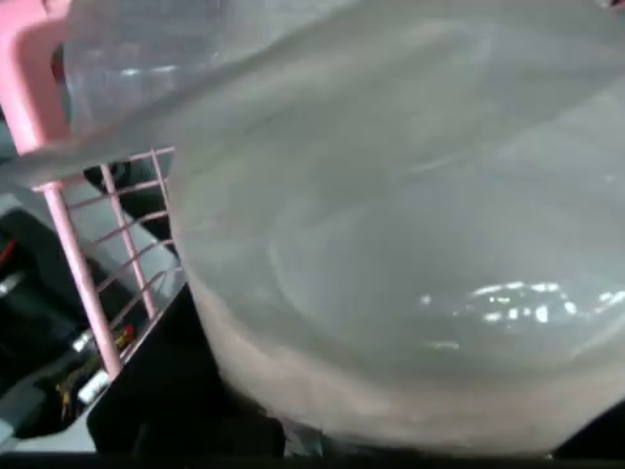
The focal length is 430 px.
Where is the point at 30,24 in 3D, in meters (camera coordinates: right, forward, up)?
(-0.113, 0.181, 0.085)

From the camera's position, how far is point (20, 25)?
0.18 meters

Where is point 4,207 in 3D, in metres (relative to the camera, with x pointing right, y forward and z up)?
(-0.459, 0.677, 0.040)

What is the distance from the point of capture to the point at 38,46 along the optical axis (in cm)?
18.6

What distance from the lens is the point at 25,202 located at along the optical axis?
0.68 meters

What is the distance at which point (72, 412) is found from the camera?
0.80m

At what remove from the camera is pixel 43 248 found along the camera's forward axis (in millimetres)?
699

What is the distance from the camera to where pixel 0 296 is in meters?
0.71

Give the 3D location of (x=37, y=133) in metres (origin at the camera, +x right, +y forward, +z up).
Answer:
(-0.116, 0.191, 0.043)

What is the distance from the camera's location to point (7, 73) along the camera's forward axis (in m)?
0.18

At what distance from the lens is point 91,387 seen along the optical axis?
0.81 metres

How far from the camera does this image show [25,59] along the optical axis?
0.18 m
